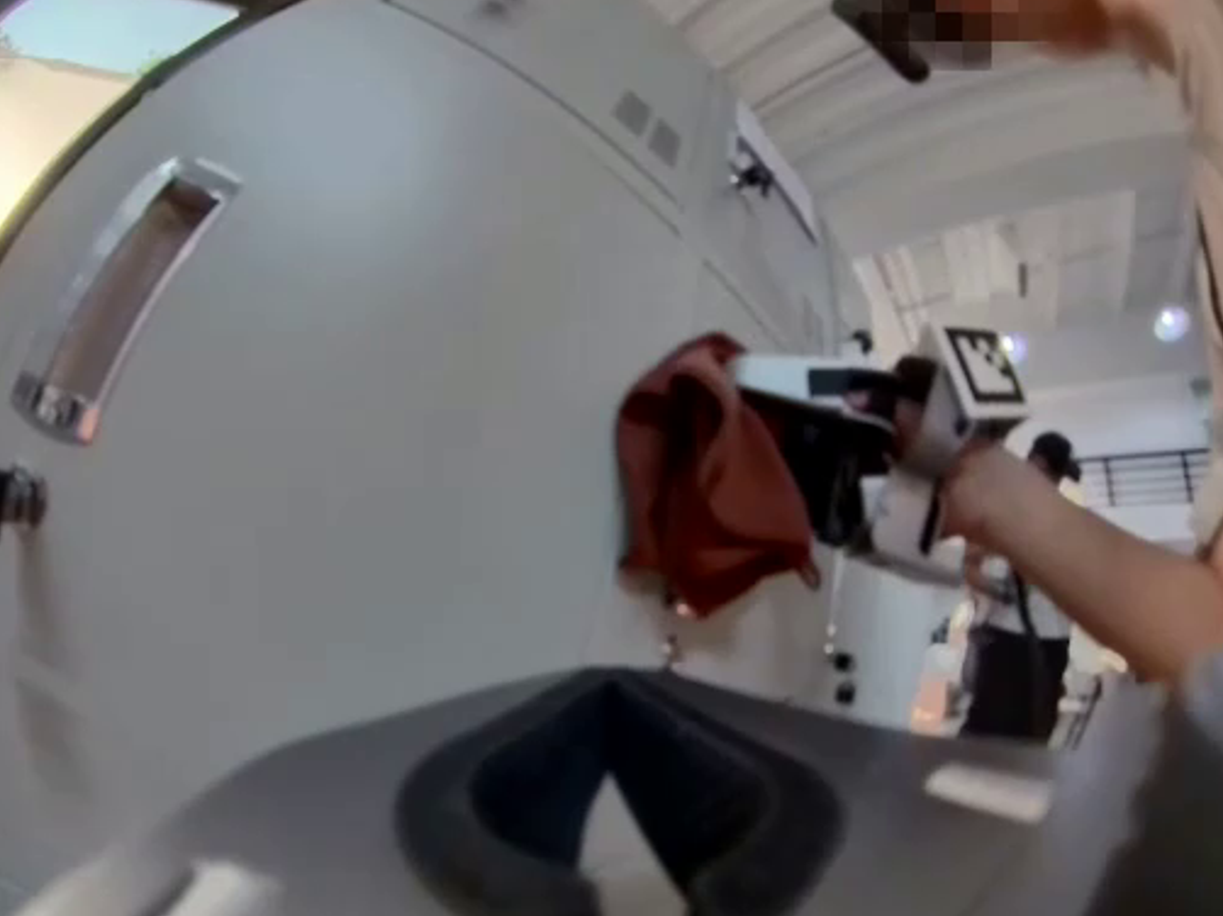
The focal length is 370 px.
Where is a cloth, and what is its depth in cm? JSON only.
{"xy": [710, 473], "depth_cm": 15.8}
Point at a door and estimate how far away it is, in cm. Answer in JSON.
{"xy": [305, 427], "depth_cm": 10.1}
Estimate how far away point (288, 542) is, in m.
0.097
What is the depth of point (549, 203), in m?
0.165
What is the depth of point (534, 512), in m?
0.154
